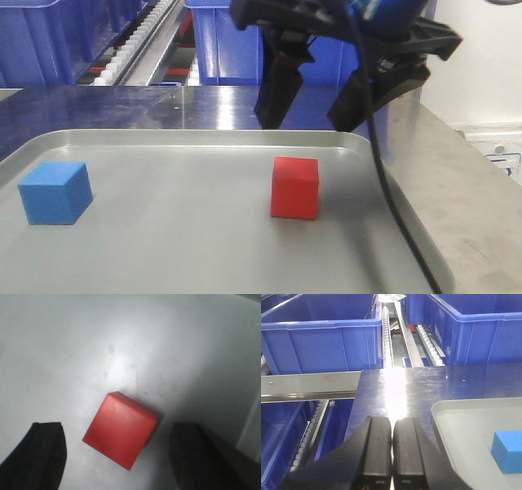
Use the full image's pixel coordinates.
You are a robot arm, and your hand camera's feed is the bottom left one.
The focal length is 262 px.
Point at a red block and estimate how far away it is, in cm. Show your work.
Position in the image: (121, 429)
Endpoints: (96, 414), (145, 443)
Apparent span = √((145 - 96)² + (443 - 414)²) = 57 px
True span ≈ 3.5 cm
Distance from the camera = focal length · true span / apparent span = 262 · 3.5 / 57 = 16.1 cm
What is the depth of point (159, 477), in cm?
19.0
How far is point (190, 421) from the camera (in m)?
0.184
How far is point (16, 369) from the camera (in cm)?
21.4
